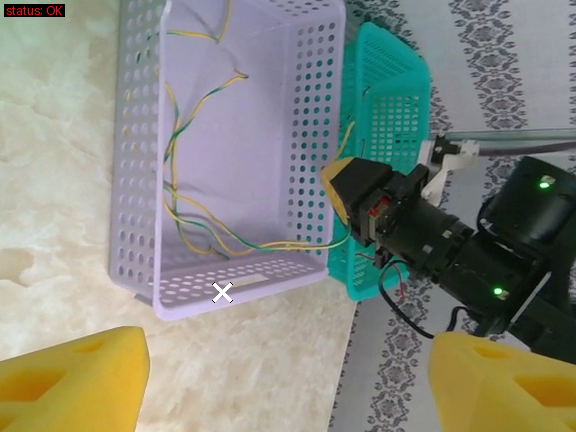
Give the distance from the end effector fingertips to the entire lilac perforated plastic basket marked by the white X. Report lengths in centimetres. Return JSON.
{"answer_cm": 28.2}
